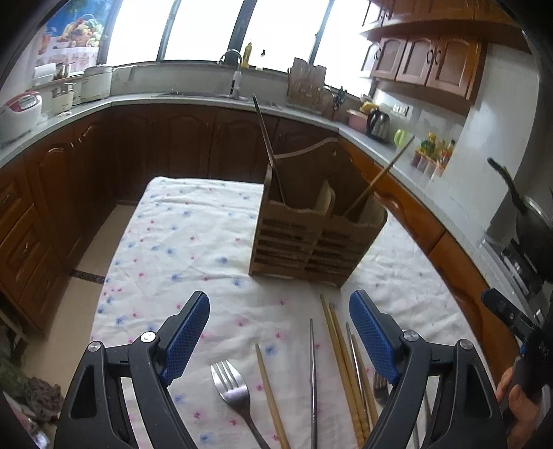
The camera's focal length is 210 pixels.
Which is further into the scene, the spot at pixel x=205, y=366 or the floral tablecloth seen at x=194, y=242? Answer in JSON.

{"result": "floral tablecloth seen at x=194, y=242"}

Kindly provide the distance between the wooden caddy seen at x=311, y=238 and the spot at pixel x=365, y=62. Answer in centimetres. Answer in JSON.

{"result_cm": 183.7}

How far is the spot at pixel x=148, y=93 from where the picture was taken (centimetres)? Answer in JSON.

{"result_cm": 107.5}

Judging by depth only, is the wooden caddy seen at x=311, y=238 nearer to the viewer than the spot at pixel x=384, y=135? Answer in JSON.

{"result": true}

